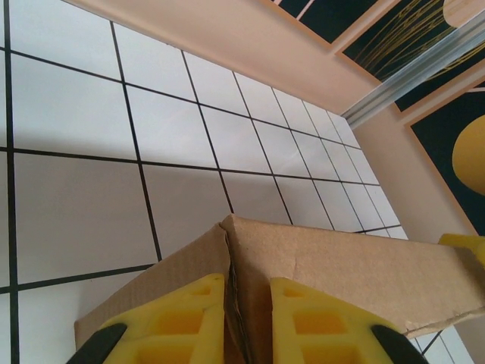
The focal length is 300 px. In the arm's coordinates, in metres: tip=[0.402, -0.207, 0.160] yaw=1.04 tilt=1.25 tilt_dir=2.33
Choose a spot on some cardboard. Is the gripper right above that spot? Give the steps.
Cardboard: pixel (425, 287)
Going straight down, the gripper lands at: (245, 292)
Error right in the picture: about 0.121 m
Error up in the picture: about 0.027 m
Picture right, in the arm's axes = (cos(yaw), sin(yaw)) = (cos(1.04), sin(1.04)) = (0.506, 0.862)
Picture up, in the arm's axes = (-sin(yaw), cos(yaw)) = (-0.862, 0.506)
Move = error right * picture right + error up * picture up = 0.121 * (0.506, 0.862) + 0.027 * (-0.862, 0.506) = (0.038, 0.118) m
Target = tip + move = (0.402, -0.207) + (0.038, 0.118) = (0.440, -0.089) m
Distance to move = sqrt(0.038^2 + 0.118^2) = 0.124 m
Lined up (within 0.02 m)? 0.124 >= 0.02, so no
